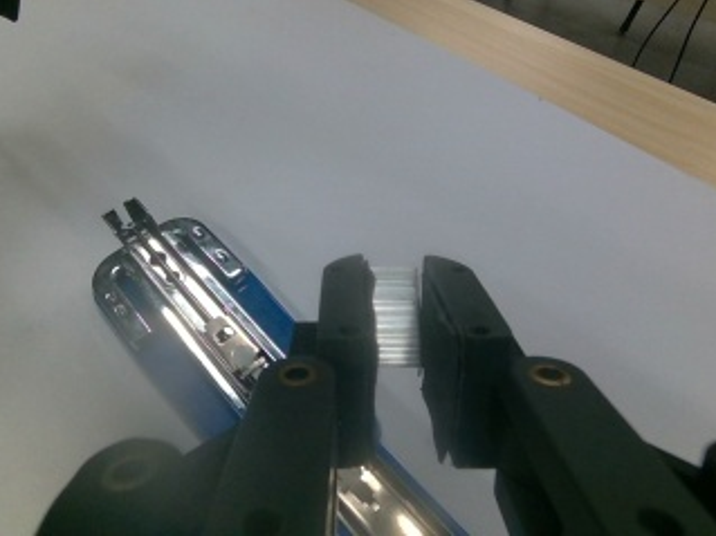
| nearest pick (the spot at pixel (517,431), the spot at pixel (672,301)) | The spot at pixel (517,431) |
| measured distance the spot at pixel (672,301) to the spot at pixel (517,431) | 7.1 in |
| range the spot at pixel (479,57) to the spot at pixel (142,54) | 9.3 in |
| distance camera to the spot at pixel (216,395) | 6.8 in |
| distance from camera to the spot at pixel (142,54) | 12.9 in |
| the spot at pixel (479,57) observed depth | 14.0 in |
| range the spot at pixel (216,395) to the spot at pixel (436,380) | 4.4 in |
